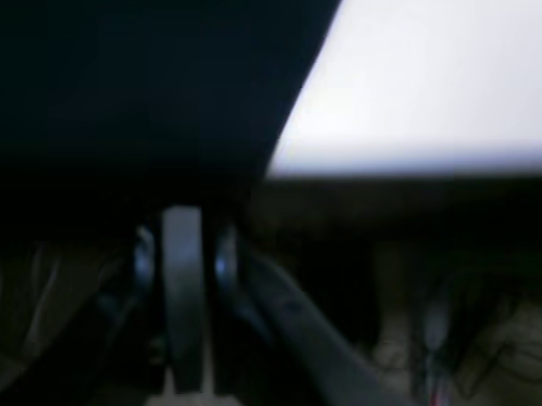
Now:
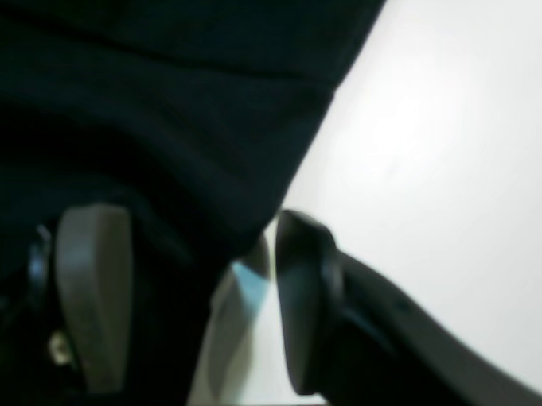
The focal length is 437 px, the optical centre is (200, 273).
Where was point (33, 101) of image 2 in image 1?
out of view
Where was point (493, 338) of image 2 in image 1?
[511, 119]
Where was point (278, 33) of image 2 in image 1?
out of view
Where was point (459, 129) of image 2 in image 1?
out of view
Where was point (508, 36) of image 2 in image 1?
out of view
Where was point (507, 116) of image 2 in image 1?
out of view
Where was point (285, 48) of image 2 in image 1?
out of view
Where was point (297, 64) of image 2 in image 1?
out of view
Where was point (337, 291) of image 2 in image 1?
on the gripper
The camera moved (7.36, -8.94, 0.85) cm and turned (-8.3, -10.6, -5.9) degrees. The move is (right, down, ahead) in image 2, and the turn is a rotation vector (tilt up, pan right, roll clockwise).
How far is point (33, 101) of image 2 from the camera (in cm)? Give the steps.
In image 1: out of view, so can't triangulate
Depth by eye ≈ 10.0 cm
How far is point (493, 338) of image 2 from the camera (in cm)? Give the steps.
In image 1: (511, 119)
Lens distortion: small
With the camera's turn undone = (511, 119) rotated by (8.3, 10.6, 5.9) degrees = (705, 53)
Shift in y = 53 − 338 = -285 px
Pixels from centre = 53 − 273 = -220 px
Depth = (focal length × move down − pixels from centre × move ahead) / shift = (437 × (-8.94) − (-220) × 0.85) / (-285) = (-3906.78 − (-187)) / (-285) = -3719.78 / (-285) = 13.1 cm
